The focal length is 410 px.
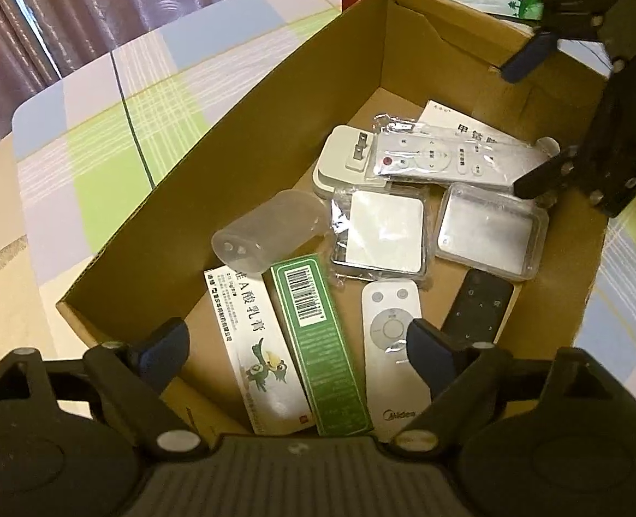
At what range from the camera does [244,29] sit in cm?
42.6

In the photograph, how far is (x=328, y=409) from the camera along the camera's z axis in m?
0.21

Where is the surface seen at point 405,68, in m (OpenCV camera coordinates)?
(0.082, -0.173, 0.339)

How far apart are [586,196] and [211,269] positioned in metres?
0.24

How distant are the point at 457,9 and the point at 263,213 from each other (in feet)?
0.70

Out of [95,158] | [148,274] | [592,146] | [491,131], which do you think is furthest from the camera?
[95,158]

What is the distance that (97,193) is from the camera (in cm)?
33.9

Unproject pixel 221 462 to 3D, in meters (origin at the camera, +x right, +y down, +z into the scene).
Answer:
(-0.015, 0.032, 0.057)

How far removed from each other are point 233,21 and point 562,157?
42.0cm

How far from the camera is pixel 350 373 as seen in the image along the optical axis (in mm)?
222

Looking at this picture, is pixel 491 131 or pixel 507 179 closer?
pixel 507 179

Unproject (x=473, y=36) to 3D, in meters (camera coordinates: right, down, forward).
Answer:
(0.123, -0.168, 0.264)

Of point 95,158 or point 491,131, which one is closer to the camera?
point 491,131

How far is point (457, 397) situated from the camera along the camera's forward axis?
76 millimetres

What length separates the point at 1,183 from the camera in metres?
0.73

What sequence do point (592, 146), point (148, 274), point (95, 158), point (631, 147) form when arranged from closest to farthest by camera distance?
point (631, 147) < point (592, 146) < point (148, 274) < point (95, 158)

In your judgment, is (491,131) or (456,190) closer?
(456,190)

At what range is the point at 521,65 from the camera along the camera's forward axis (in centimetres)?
23.6

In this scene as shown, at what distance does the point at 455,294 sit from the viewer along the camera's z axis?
29.4cm

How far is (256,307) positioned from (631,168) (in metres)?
0.23

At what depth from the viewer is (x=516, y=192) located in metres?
0.22

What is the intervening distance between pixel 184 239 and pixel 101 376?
166 mm

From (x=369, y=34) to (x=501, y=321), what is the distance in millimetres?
247
